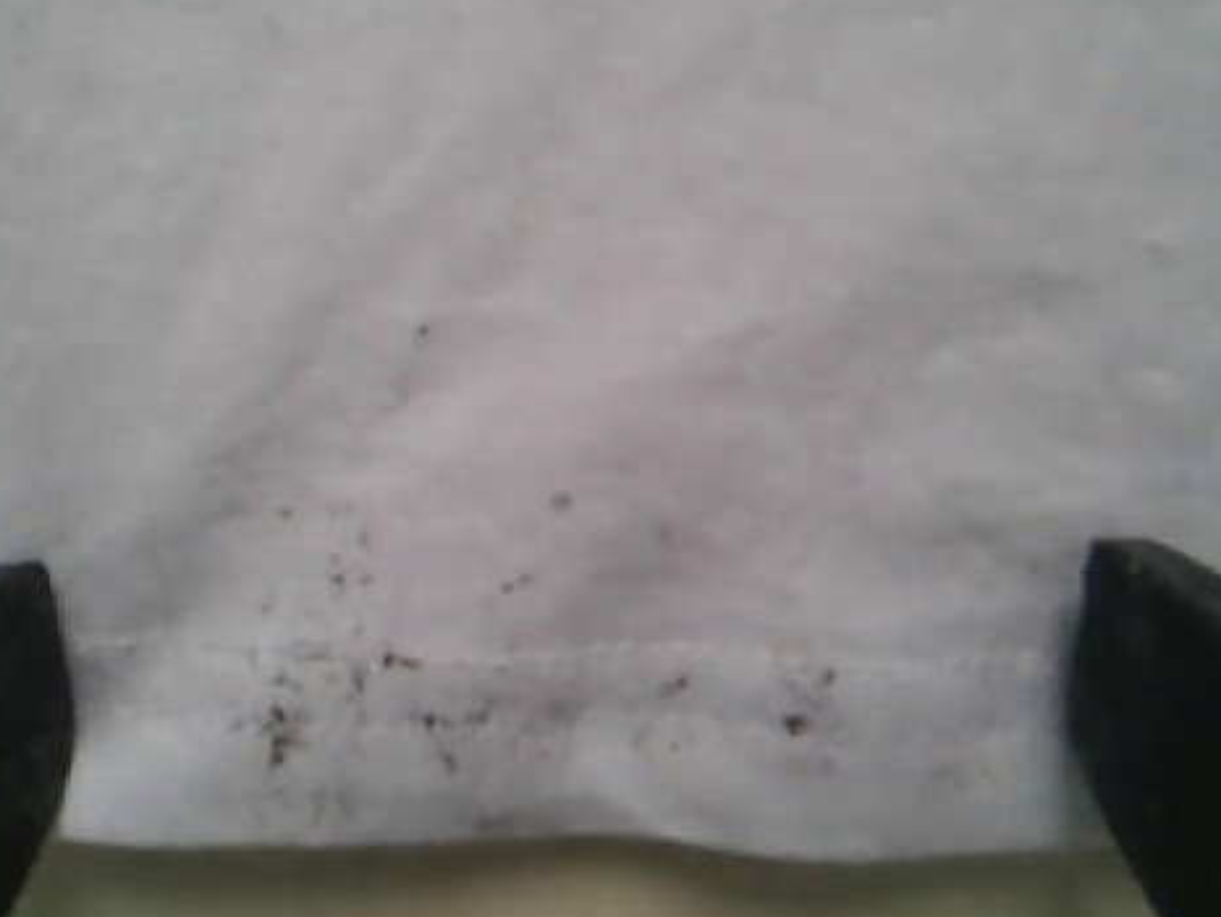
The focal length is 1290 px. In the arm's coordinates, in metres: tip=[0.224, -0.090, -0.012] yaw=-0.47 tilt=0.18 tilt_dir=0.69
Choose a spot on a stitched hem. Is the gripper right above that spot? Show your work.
Stitched hem: pixel (580, 745)
Where the gripper would land: (567, 647)
Error right in the image ≈ 0.001 m
Error up in the image ≈ -0.008 m
Image right, in the arm's axes = (cos(yaw), sin(yaw)) = (cos(-0.47), sin(-0.47)) = (0.892, -0.453)
Image up, in the arm's axes = (-sin(yaw), cos(yaw)) = (0.453, 0.892)
Move = error right × image right + error up × image up = 0.001 × (0.892, -0.453) + (-0.008) × (0.453, 0.892) = (-0.003, -0.008) m
Target = tip + move = (0.224, -0.090) + (-0.003, -0.008) = (0.221, -0.098) m
Length of the move = √((-0.003)² + (-0.008)²) = 0.009 m
Lined up (within 0.02 m)? 0.009 < 0.02, so yes
